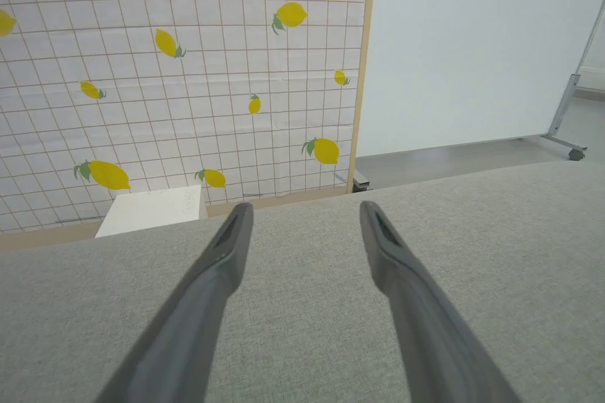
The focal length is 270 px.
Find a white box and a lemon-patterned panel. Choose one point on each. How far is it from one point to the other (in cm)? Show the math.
White box: at (154, 210), depth ≈ 67.2 cm
Lemon-patterned panel: at (134, 101), depth ≈ 62.1 cm
Offset in the image plane ≈ 25.3 cm
Depth offset = 67.2 - 62.1 = 5.1 cm
Straight-line distance = √(offset in the image plane² + depth offset²) = √(25.3² + 5.1²) = 25.8 cm
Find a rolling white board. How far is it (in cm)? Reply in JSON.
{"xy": [471, 72], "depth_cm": 103.1}
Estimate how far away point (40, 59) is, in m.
0.532
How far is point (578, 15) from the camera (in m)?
1.029
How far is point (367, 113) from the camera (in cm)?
99.9
